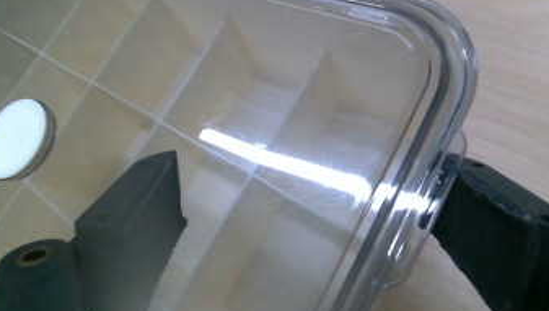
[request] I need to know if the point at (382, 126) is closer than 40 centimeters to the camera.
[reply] yes
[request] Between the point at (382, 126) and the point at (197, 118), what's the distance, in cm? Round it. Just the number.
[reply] 10
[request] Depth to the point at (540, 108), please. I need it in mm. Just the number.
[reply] 164
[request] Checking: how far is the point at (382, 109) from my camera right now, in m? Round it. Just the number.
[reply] 0.17
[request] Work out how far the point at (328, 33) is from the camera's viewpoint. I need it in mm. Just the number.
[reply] 142
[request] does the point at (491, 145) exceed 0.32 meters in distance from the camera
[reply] no
